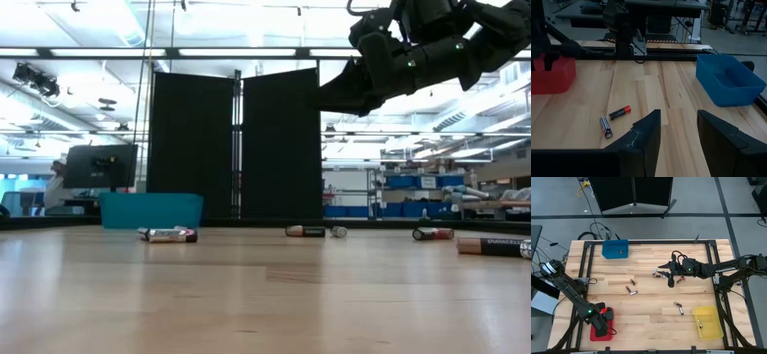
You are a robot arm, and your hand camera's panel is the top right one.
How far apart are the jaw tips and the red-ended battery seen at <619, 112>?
10.1 in

